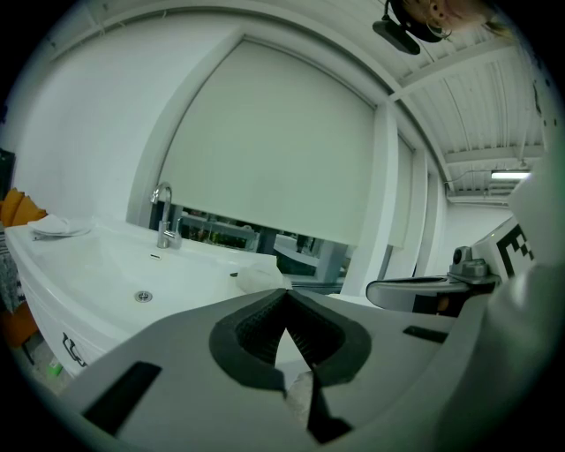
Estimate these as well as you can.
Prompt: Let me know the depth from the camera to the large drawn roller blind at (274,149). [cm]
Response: Roughly 77.5 cm from the viewpoint.

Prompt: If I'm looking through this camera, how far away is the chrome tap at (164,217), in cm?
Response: It's roughly 42.6 cm from the lens.

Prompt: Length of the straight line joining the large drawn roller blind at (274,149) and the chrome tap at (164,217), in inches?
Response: Around 27.5 in.

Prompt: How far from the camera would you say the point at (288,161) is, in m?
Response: I'd estimate 0.812 m.

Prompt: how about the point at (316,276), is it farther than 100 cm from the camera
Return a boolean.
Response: True

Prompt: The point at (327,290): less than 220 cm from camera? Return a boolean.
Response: True

